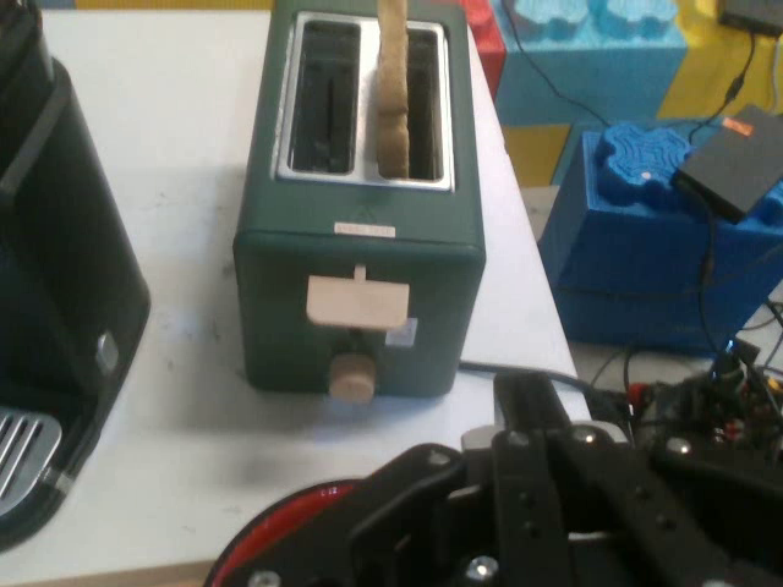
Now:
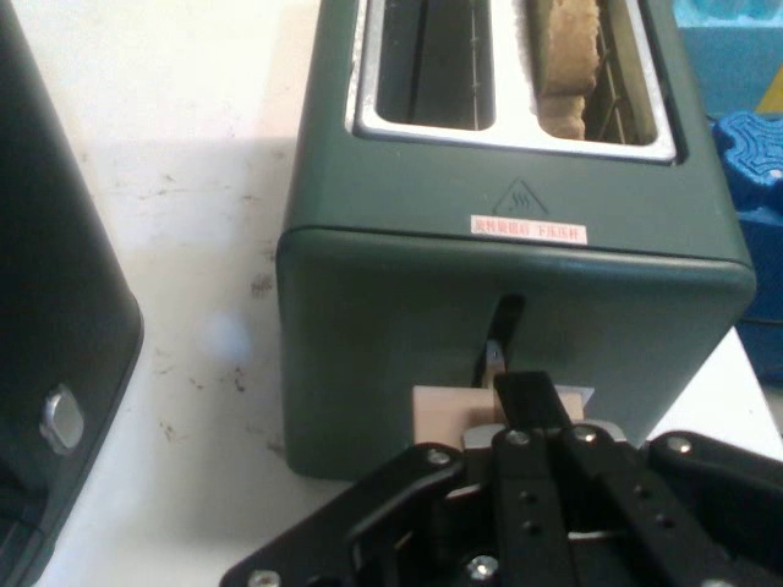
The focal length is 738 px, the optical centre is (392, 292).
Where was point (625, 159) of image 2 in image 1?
[423, 189]
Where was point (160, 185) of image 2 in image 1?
[157, 199]
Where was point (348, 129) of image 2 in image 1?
[272, 175]
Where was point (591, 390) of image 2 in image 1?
[417, 320]
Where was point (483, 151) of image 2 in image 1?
[346, 186]
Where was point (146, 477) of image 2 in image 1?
[157, 392]
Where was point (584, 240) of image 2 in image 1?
[393, 235]
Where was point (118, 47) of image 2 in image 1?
[119, 97]
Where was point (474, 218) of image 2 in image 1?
[336, 224]
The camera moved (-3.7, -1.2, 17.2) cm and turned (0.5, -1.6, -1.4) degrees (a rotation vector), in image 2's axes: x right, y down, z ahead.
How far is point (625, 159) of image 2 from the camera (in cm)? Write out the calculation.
Same point in image 1: (423, 189)
Lens distortion: small
Corrected for the turn = (423, 189) rotated by (-0.5, 1.6, 1.4) degrees = (446, 196)
Parallax in x = 446 − 625 = -179 px
Pixels from centre = 446 − 392 = 54 px
Depth = (focal length × move right − pixels from centre × move ahead) ÷ parallax = (738 × (-3.7) − 54 × 17.2) ÷ (-179) = (-2730.6 − 928.8) ÷ (-179) = -3659.4 ÷ (-179) = 20.4 cm
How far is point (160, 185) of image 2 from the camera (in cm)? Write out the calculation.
Same point in image 1: (157, 199)
Lens distortion: small
Corrected for the turn = (157, 199) rotated by (-0.5, 1.6, 1.4) degrees = (182, 201)
Parallax in x = 182 − 160 = 22 px
Pixels from centre = 182 − 392 = -210 px
Depth = (focal length × move right − pixels from centre × move ahead) ÷ parallax = (738 × (-3.7) − (-210) × 17.2) ÷ 22 = (-2730.6 − (-3612)) ÷ 22 = 881.4 ÷ 22 = 40.1 cm
